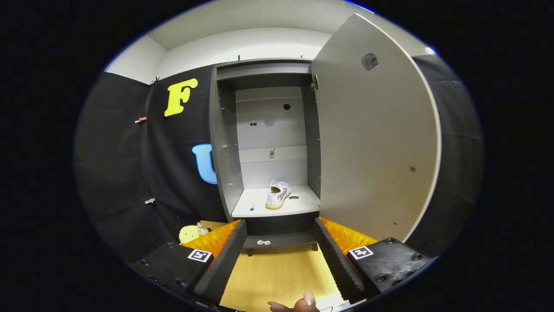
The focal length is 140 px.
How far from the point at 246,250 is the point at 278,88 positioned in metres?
1.000

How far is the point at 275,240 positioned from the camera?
0.522m

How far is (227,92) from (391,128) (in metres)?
0.612

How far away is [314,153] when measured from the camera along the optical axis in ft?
1.890

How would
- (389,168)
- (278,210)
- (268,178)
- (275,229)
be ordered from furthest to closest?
1. (268,178)
2. (275,229)
3. (278,210)
4. (389,168)

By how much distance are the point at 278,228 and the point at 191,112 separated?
927 millimetres

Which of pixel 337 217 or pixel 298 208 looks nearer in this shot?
pixel 337 217

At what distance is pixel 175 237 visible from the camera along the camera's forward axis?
716 millimetres

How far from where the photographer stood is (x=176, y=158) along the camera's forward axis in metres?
0.760

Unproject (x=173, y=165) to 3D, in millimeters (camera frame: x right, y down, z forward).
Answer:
(-708, 28, 745)

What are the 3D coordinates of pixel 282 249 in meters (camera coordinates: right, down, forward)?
(0.012, 0.500, 0.576)

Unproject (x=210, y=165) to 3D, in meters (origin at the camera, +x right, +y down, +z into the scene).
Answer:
(-0.422, 0.028, 0.792)

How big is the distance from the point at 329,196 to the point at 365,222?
0.593 feet

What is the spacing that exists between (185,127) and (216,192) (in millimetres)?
530

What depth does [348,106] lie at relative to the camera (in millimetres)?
272

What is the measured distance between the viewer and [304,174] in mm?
750

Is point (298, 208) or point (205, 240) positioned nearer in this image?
point (205, 240)

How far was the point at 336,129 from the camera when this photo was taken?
347 mm

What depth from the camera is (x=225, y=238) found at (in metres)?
0.103

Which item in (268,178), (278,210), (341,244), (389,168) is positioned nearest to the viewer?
(341,244)

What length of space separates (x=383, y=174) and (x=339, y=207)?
19.4 centimetres

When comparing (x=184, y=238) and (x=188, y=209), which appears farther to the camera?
(x=188, y=209)

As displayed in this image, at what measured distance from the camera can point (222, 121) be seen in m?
0.484
